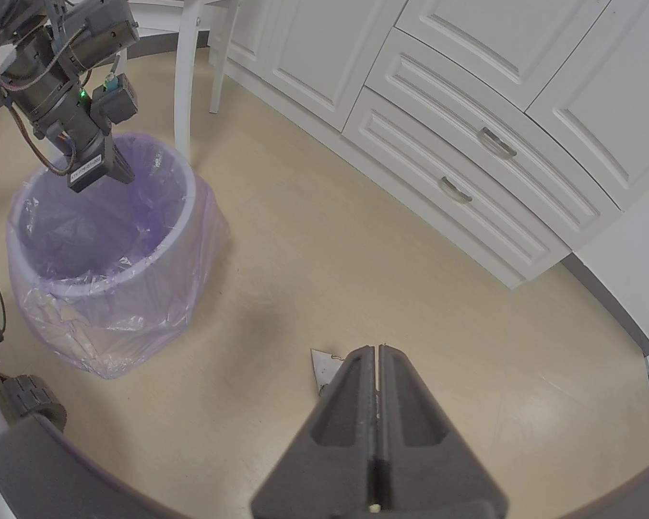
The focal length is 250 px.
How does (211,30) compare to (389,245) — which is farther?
(211,30)

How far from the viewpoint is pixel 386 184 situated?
77.4cm

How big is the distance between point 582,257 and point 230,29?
1820mm

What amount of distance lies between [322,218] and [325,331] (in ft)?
0.94

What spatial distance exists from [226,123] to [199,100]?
178 millimetres

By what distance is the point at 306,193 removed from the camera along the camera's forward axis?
2.205 feet

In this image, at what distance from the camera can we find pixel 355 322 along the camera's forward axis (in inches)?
20.24

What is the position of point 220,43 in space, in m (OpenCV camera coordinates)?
(-0.332, -0.590, 0.538)

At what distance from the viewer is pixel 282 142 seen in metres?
0.76

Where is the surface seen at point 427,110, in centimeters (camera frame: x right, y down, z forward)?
(26.0, -38.7, 53.7)

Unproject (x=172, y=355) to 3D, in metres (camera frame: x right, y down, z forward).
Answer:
(-0.253, 0.161, 0.382)

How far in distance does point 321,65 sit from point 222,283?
67.6cm

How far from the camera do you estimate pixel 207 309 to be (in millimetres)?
442

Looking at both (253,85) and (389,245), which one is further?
(253,85)

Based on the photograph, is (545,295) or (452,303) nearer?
(452,303)

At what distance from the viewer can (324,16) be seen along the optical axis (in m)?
0.52

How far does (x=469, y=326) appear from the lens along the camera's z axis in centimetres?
59.2

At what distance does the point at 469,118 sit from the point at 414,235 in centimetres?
37.3

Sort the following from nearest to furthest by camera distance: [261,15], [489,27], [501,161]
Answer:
[489,27] < [501,161] < [261,15]

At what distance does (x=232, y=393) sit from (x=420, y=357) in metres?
0.38

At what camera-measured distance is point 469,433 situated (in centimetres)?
43.2

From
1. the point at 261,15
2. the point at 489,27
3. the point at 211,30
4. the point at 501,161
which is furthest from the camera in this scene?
the point at 211,30

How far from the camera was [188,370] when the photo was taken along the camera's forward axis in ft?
1.24
